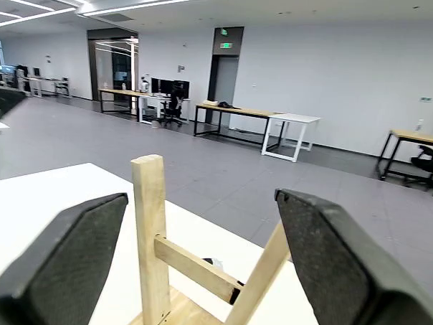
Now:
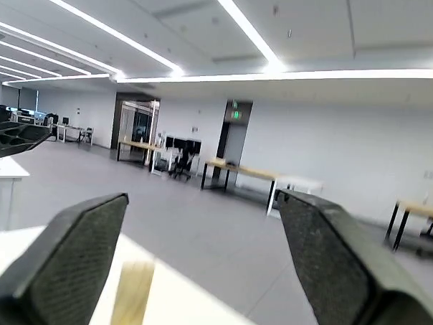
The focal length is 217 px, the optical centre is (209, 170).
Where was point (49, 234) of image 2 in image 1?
on the gripper
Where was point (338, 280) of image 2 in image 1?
on the gripper
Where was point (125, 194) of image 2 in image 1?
on the gripper
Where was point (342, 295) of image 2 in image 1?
on the gripper
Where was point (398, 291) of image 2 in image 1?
on the gripper
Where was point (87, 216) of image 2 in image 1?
on the gripper
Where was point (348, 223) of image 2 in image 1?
on the gripper
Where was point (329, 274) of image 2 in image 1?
on the gripper
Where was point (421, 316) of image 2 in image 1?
on the gripper
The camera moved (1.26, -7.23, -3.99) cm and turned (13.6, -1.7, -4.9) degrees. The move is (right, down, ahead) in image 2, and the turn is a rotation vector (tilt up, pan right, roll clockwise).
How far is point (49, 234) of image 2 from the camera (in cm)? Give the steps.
Match in image 1: it moves with the camera, so can't triangulate
Depth ≈ 6.1 cm
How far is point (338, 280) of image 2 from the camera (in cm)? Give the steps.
Match in image 1: it moves with the camera, so can't triangulate
Depth ≈ 6.0 cm
